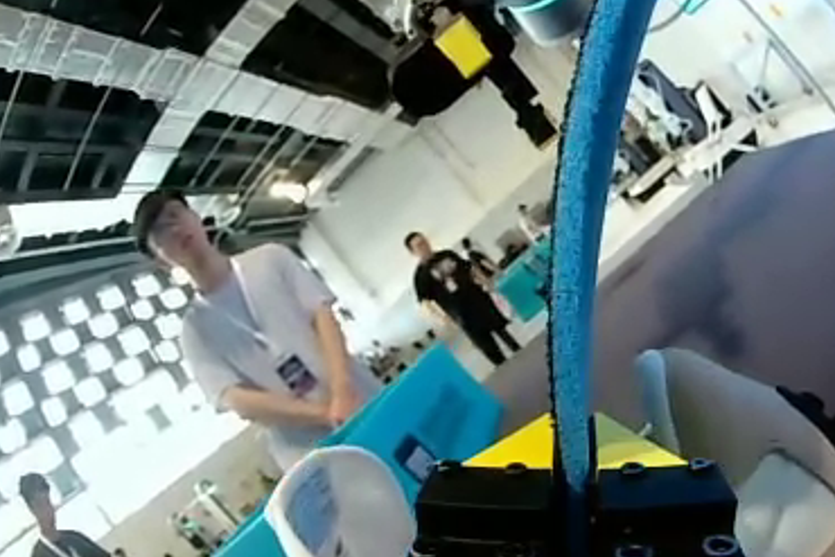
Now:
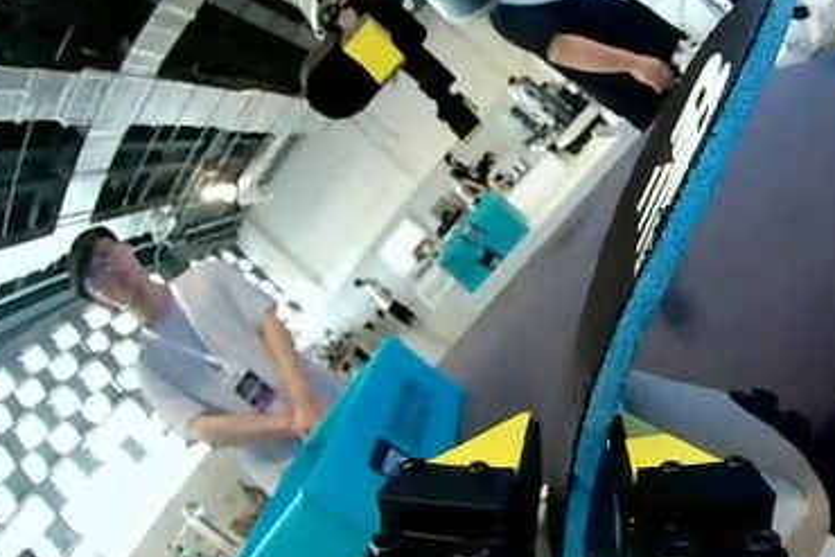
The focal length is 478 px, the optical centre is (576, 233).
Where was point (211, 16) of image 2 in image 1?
[300, 19]
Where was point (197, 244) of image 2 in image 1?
[258, 236]
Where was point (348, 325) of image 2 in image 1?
[397, 341]
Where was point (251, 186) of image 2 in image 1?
[320, 190]
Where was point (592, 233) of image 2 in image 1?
[653, 272]
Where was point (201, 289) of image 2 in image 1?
[261, 269]
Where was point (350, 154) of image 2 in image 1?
[424, 175]
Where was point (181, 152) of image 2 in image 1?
[255, 145]
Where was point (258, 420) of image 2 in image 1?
[293, 403]
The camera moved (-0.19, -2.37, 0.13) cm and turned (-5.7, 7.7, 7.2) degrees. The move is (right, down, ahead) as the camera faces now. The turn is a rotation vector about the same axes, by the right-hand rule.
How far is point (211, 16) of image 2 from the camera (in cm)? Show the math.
In image 1: (300, 19)
Lens distortion: too large to triangulate
Depth ≈ 430.3 cm
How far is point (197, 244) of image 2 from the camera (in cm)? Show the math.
In image 1: (258, 236)
Lens distortion: too large to triangulate
Depth ≈ 608.7 cm
